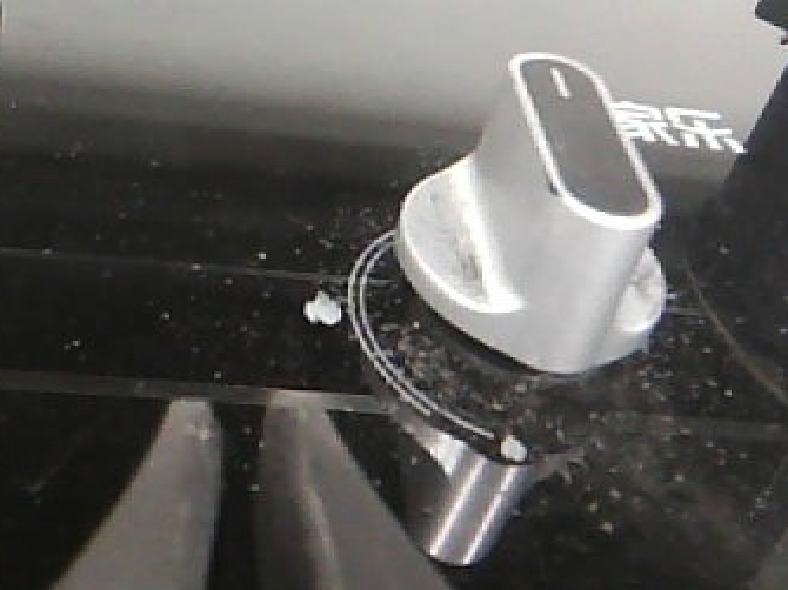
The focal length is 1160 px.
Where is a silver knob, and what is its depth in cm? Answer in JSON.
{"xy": [525, 238], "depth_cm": 17.0}
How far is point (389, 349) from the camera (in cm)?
18.5
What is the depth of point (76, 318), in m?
0.179
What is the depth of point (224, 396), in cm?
17.1
